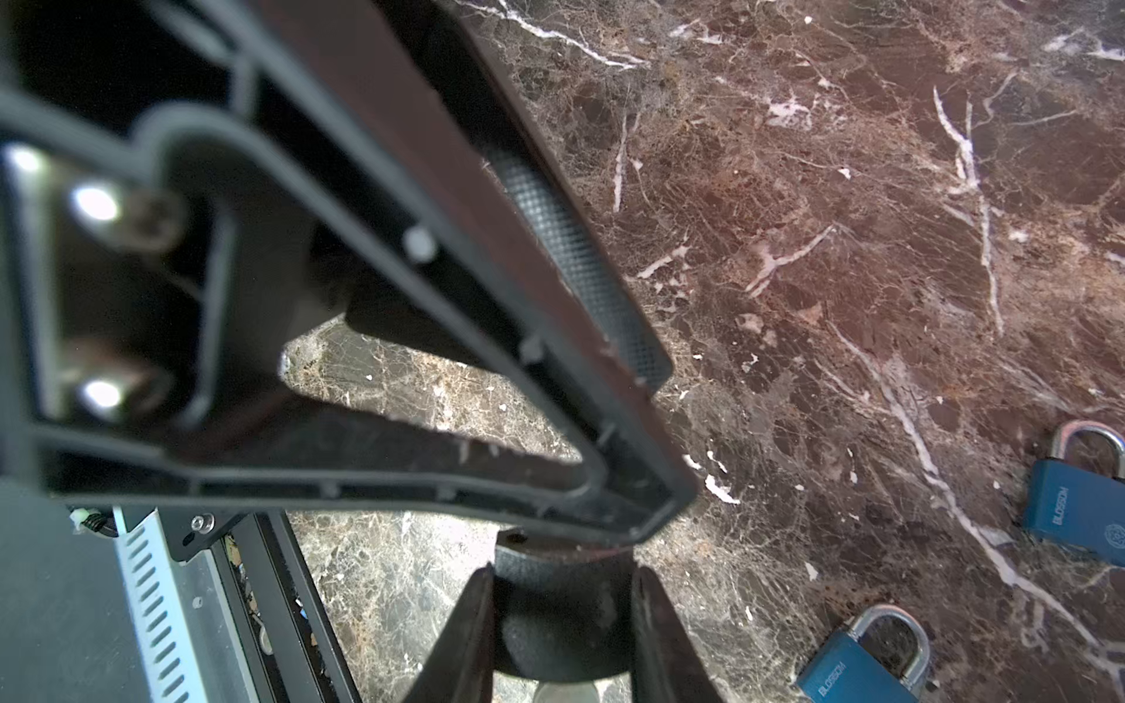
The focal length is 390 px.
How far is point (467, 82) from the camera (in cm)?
7.2
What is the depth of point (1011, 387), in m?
0.219
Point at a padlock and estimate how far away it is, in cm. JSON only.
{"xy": [841, 677], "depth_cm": 18.9}
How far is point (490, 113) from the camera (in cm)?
7.3
